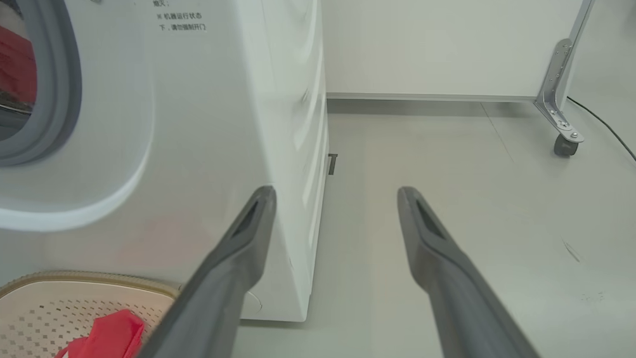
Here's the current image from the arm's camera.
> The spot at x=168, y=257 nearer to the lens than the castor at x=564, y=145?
Yes
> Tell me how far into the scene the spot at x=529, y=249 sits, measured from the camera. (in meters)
Around 0.523m.
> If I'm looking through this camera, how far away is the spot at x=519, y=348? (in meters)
0.056m or so.
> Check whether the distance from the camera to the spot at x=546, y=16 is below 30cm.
No
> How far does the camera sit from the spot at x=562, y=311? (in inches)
It's roughly 17.4in from the lens.
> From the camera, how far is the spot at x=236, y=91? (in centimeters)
Looks like 19.7cm.
